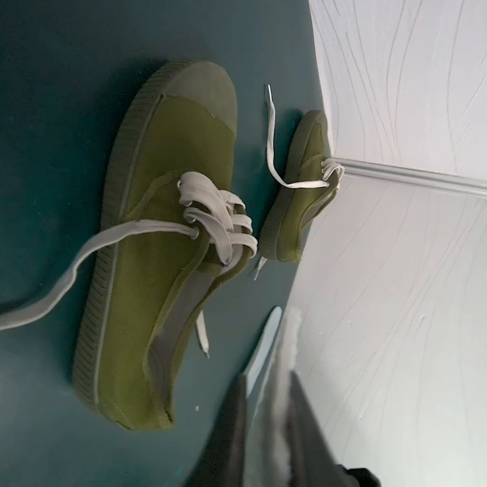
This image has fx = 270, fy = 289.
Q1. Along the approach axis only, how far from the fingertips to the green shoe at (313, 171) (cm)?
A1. 34.7

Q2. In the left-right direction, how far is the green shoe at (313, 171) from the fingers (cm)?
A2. right by 7.7

